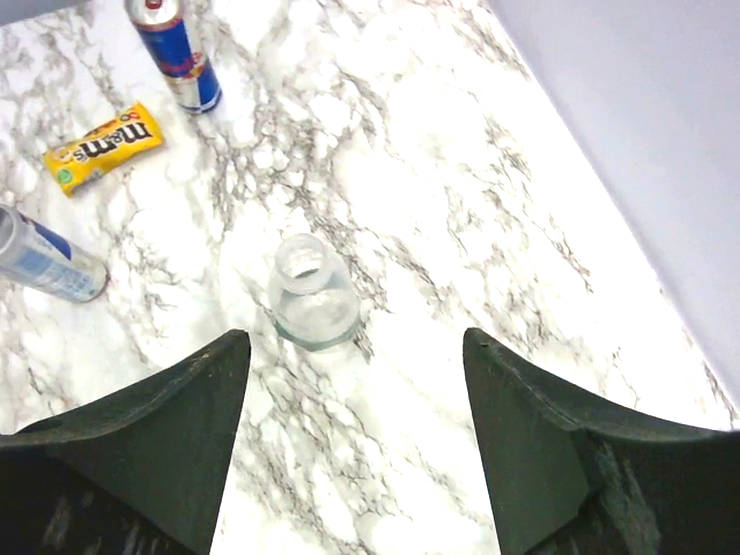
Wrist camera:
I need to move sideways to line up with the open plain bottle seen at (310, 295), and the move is 3.1 cm to the left.
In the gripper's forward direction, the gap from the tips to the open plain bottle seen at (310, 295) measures 8.9 cm.
